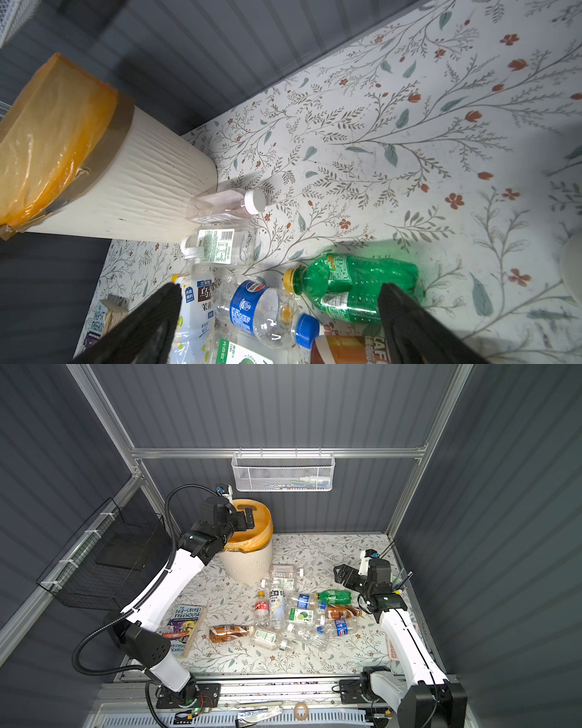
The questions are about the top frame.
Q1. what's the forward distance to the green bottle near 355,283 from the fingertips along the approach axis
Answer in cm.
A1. approximately 9.0 centimeters

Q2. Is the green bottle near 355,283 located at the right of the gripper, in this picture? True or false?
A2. true

